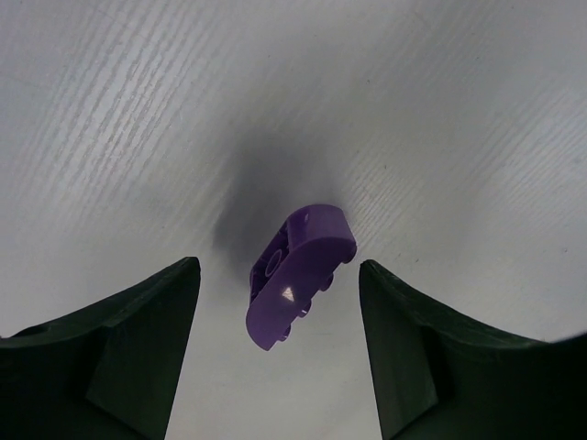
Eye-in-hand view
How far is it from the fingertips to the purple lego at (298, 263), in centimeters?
Around 1.7 centimeters to the purple lego at (298, 263).
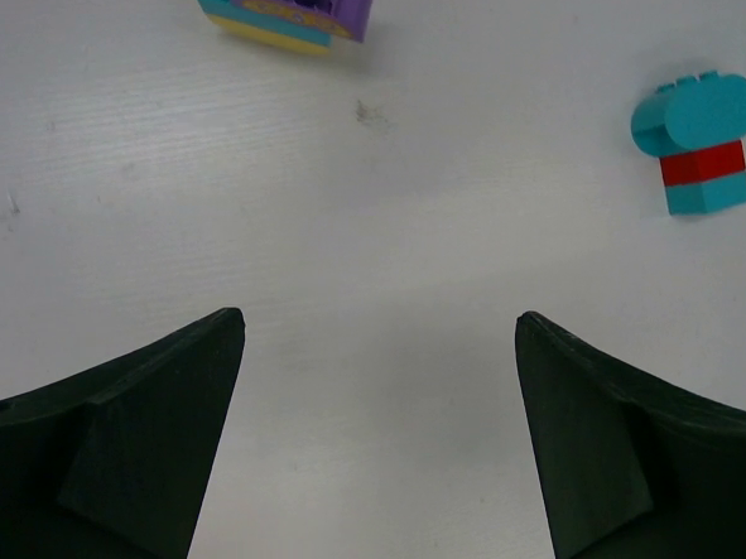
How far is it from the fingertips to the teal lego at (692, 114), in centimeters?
Around 24.3 centimeters to the teal lego at (692, 114).
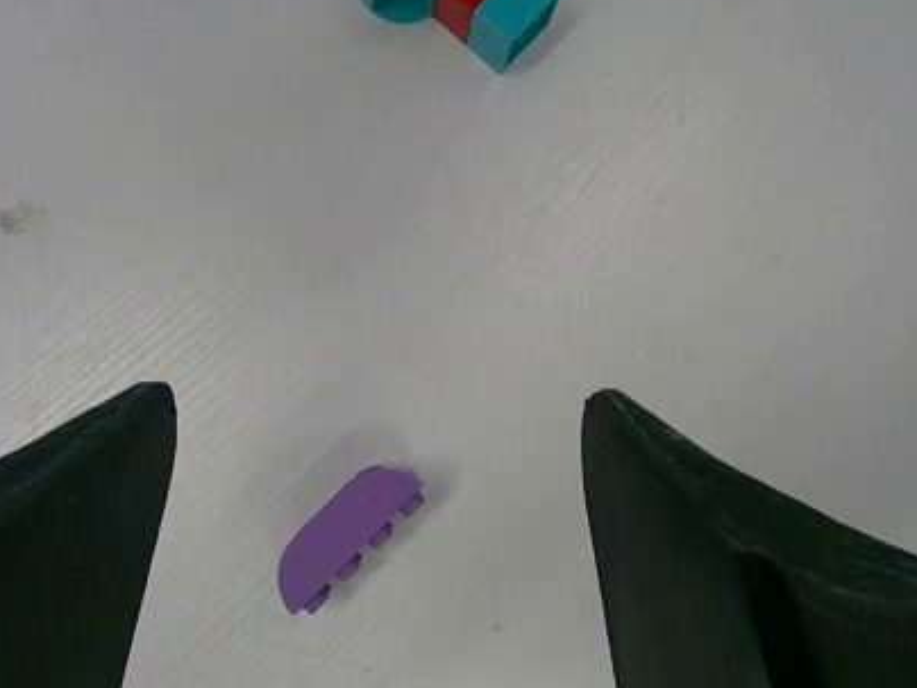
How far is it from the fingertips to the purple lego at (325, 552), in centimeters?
Around 17.1 centimeters to the purple lego at (325, 552).
